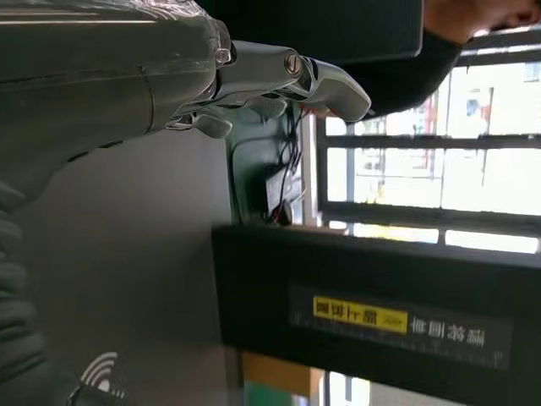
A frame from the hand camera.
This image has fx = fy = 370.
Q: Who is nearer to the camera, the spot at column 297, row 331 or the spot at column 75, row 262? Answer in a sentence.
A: Of the spot at column 297, row 331 and the spot at column 75, row 262, the camera is closer to the spot at column 75, row 262.
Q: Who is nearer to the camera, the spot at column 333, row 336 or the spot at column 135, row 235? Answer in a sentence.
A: Of the spot at column 333, row 336 and the spot at column 135, row 235, the camera is closer to the spot at column 135, row 235.
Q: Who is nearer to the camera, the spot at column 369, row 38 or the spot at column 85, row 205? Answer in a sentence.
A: Of the spot at column 369, row 38 and the spot at column 85, row 205, the camera is closer to the spot at column 85, row 205.
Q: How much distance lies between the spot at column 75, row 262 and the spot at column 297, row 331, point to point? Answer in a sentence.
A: The real-world distance between the spot at column 75, row 262 and the spot at column 297, row 331 is approximately 236 millimeters.
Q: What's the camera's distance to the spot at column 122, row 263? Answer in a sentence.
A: The distance between the lens and the spot at column 122, row 263 is 295 millimeters.
